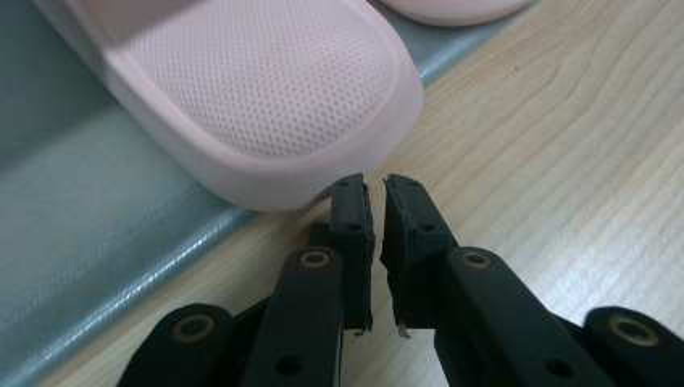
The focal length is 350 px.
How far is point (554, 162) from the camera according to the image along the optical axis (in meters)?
0.140

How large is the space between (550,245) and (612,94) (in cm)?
7.8

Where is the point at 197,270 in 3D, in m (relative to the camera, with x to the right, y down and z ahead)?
(-0.052, 0.028, 0.126)

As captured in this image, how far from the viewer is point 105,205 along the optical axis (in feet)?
0.438

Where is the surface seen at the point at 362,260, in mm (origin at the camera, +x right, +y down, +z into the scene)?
(4, 15, 77)

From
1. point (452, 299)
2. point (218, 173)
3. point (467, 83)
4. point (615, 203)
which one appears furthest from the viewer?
point (467, 83)

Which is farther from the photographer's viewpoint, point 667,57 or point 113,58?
point 667,57

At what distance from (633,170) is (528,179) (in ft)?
0.140

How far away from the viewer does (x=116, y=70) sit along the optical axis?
0.119m

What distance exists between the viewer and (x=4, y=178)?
0.453 feet

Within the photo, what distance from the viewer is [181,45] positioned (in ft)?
0.403

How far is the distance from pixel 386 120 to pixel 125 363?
0.116m

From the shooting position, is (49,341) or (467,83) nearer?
(49,341)

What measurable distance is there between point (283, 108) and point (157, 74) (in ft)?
0.187

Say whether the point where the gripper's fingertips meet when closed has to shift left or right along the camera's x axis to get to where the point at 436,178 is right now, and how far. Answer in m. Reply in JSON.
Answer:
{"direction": "right", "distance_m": 0.027}

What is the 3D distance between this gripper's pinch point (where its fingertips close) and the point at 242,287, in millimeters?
53

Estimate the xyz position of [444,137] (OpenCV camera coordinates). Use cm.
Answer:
(4.2, -2.3, 14.4)

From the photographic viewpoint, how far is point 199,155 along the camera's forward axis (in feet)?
0.368

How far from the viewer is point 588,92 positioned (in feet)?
0.495

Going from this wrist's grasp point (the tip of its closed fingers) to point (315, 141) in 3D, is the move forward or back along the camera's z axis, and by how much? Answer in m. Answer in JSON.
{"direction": "back", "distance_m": 0.020}

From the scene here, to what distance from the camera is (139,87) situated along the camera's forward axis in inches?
4.61

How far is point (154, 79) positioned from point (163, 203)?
45 millimetres

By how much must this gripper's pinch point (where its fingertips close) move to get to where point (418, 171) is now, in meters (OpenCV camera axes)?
(0.021, -0.016, 0.025)

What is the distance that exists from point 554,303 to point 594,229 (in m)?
0.033

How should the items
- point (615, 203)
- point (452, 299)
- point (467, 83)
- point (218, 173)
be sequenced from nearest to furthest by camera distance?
1. point (452, 299)
2. point (218, 173)
3. point (615, 203)
4. point (467, 83)

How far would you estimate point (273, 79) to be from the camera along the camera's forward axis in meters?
0.099
